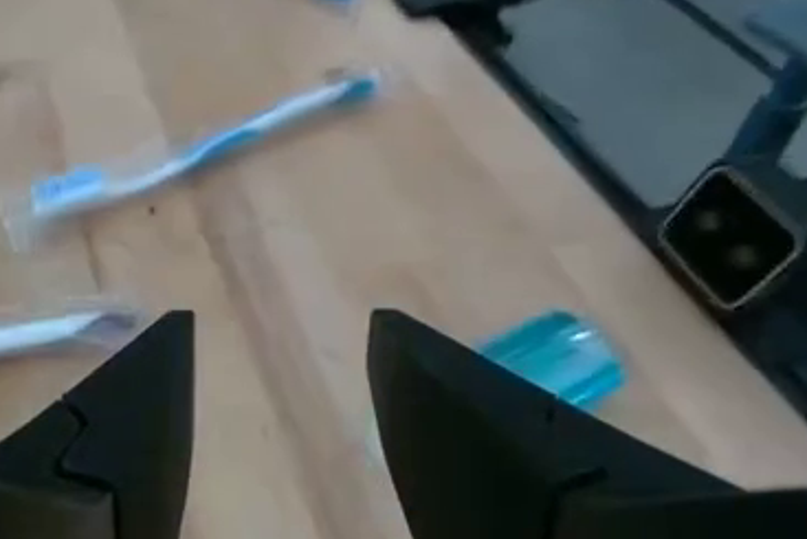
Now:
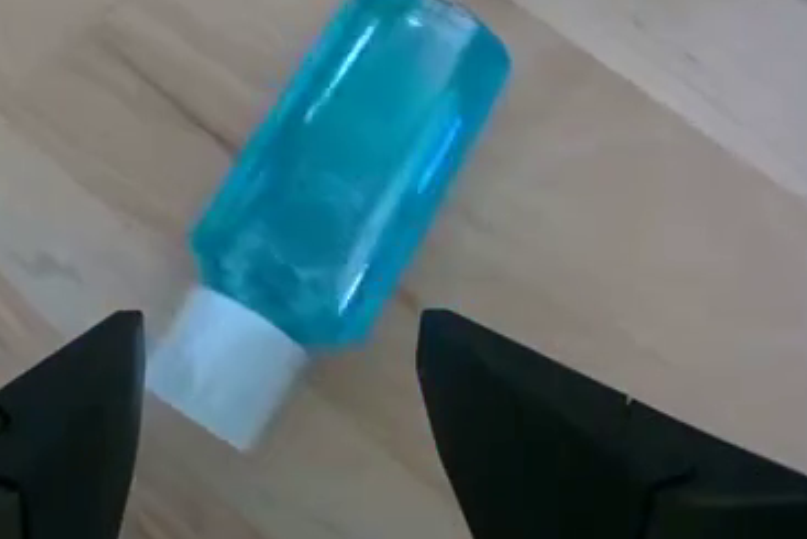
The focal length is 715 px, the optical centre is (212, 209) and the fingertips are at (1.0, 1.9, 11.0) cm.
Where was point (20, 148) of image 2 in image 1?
[342, 299]
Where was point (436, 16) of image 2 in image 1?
[591, 340]
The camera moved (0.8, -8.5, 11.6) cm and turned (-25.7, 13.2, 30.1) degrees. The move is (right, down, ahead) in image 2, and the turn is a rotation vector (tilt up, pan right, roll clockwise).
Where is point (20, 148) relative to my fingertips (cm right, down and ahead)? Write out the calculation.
Same point in image 1: (342, 299)
Lens distortion: small
Corrected for the turn = (342, 299) rotated by (25.7, -13.2, -30.1) degrees = (125, -54)
Disparity in y = -54 - 148 = -202 px
Pixels from centre = -54 - 209 = -263 px
Depth = (focal length * move down - pixels from centre * move ahead) / disparity = (715 * (-8.5) - (-263) * 11.6) / (-202) = (-6077.5 - (-3050.8)) / (-202) = -3026.7 / (-202) = 15.0 cm
Right of the camera = (x - centre x) * depth / focal length = (20 - 212) * 15.0 / 715 = -4.0 cm
Down from the camera = (y - centre y) * depth / focal length = (148 - 209) * 15.0 / 715 = -1.3 cm
From the fingertips = (right, down, depth) - fingertips = (-4.0, -1.3, 15.0) - (1.0, 1.9, 11.0) = (-5.0, -3.2, 4.0) cm
Would closing now pinch that exact spot? no
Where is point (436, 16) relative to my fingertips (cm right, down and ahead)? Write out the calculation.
Same point in image 1: (591, 340)
Lens distortion: small
Corrected for the turn = (591, 340) rotated by (25.7, -13.2, -30.1) degrees = (354, -137)
Disparity in y = -137 - 16 = -153 px
Pixels from centre = -137 - 209 = -346 px
Depth = (focal length * move down - pixels from centre * move ahead) / disparity = (715 * (-8.5) - (-346) * 11.6) / (-153) = (-6077.5 - (-4013.6)) / (-153) = -2063.9 / (-153) = 13.5 cm
Right of the camera = (x - centre x) * depth / focal length = (436 - 212) * 13.5 / 715 = 4.2 cm
Down from the camera = (y - centre y) * depth / focal length = (16 - 209) * 13.5 / 715 = -3.6 cm
From the fingertips = (right, down, depth) - fingertips = (4.2, -3.6, 13.5) - (1.0, 1.9, 11.0) = (3.2, -5.5, 2.5) cm
Would closing now pinch that exact spot? no
